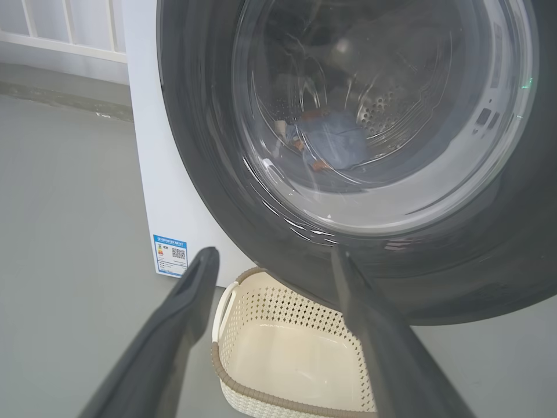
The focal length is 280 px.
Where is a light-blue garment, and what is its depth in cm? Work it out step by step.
Position in the image: (331, 131)
Endpoints: (303, 150), (365, 133)
Apparent size = √((365 − 303)² + (150 − 133)²) = 64 px
True size ≈ 10.5 cm
Distance from the camera = focal length × true size / apparent size = 280 × 10.5 / 64 = 45.9 cm
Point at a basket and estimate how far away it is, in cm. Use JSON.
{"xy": [287, 356], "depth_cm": 53.5}
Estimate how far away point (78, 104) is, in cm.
108.3
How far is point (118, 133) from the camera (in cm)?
106.8
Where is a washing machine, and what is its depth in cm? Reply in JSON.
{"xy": [395, 175], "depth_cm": 43.6}
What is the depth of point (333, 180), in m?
0.463
